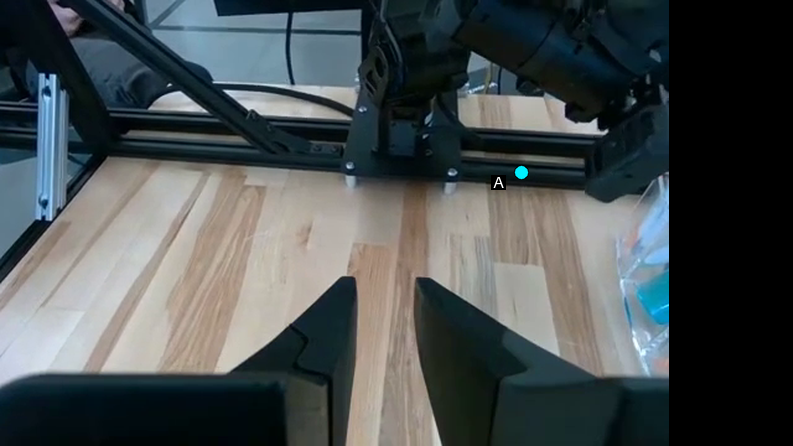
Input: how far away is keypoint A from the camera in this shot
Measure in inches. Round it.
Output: Approx. 17 in.
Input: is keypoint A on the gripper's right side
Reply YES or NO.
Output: YES.
